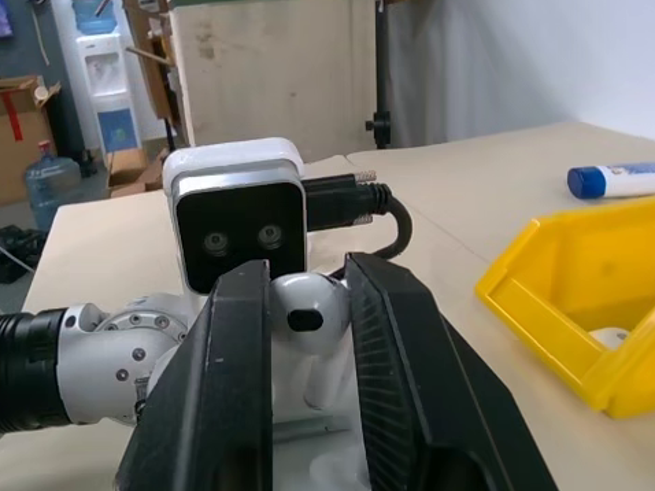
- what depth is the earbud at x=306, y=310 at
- Measured from the camera, the earbud at x=306, y=310 is 9.9 cm away.
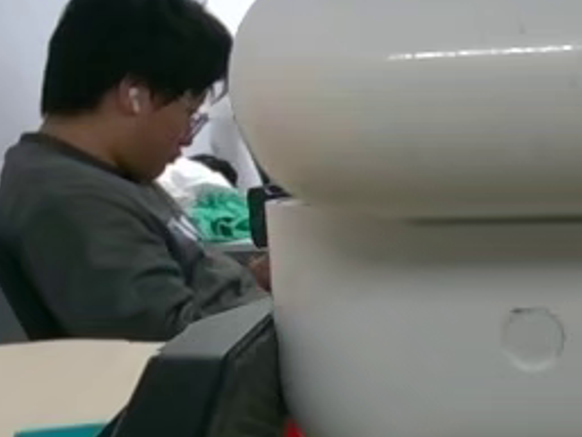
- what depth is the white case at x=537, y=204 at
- Measured from the camera, the white case at x=537, y=204 is 7.7 cm away.
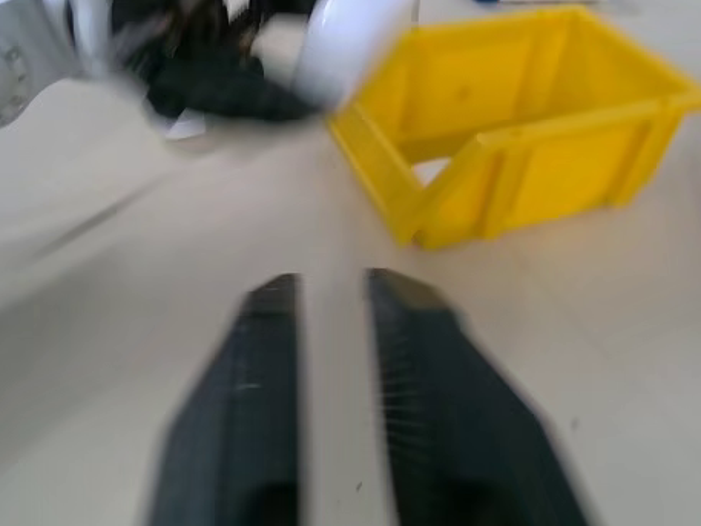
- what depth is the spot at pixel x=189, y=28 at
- Measured from the camera, the spot at pixel x=189, y=28 is 23.6 cm away.
